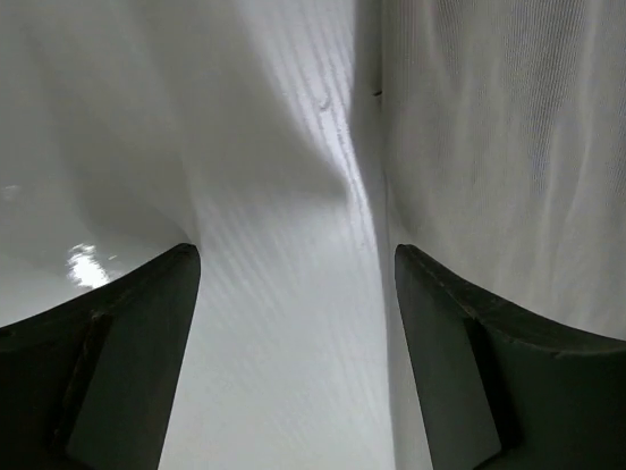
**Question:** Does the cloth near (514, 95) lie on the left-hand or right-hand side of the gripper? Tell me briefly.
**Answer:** Right.

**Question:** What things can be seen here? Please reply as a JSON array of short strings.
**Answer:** ["two dark gripper fingers", "glossy white surface", "grey ribbed cloth"]

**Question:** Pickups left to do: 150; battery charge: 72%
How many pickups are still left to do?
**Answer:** There are 150 pickups left to do.

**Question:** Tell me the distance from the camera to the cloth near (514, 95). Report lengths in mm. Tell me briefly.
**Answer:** About 160 mm.

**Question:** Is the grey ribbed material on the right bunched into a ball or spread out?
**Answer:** It is spread out, with soft vertical folds running through it.

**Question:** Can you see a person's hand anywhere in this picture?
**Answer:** No, there is no hand in view.

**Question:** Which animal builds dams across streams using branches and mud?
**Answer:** The beaver

